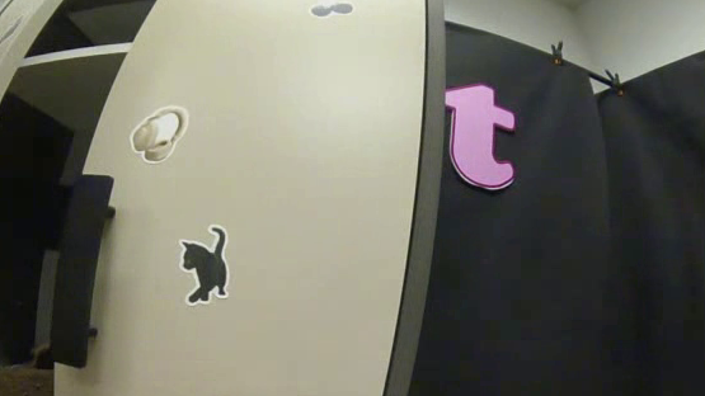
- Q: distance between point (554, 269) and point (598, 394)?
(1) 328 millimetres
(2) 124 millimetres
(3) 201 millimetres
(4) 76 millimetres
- (1)
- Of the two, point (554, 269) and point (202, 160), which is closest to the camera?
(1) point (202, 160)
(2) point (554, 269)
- (1)
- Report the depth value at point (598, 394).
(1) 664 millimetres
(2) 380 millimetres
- (1)
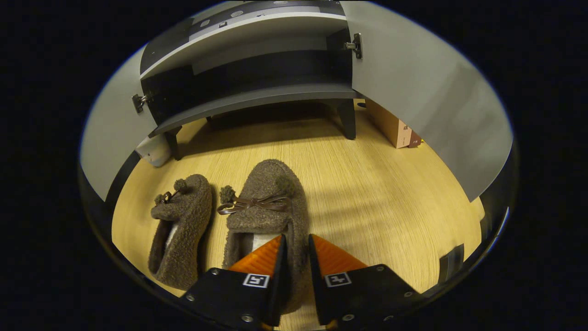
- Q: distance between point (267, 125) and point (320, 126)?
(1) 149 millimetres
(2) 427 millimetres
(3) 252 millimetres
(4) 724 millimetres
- (1)
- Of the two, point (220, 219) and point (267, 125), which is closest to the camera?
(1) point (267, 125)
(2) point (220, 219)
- (2)
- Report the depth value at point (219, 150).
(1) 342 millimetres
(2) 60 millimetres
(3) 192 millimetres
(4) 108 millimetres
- (1)
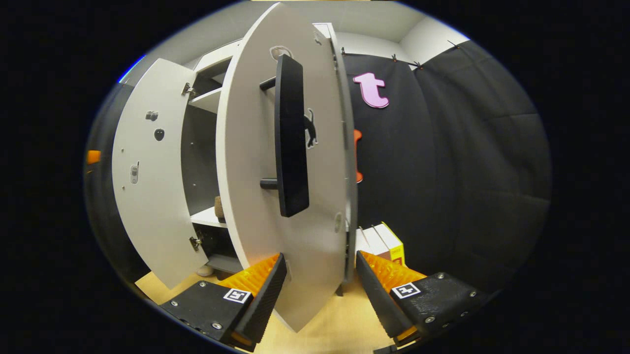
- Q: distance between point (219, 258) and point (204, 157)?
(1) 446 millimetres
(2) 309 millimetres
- (1)
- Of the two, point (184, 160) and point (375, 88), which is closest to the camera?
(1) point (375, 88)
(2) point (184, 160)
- (2)
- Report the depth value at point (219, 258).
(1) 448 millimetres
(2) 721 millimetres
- (1)
